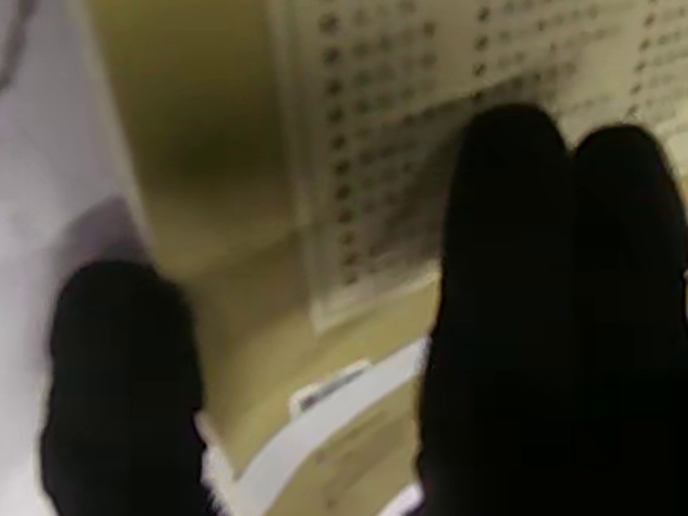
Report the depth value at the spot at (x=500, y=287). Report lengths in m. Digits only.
0.095
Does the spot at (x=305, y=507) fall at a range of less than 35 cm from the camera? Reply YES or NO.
YES.
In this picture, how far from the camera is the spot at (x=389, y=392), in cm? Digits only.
16.6
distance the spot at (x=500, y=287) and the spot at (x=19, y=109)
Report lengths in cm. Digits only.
5.7
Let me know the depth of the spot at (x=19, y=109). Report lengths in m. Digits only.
0.103
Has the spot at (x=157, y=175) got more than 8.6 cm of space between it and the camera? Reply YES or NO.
YES.
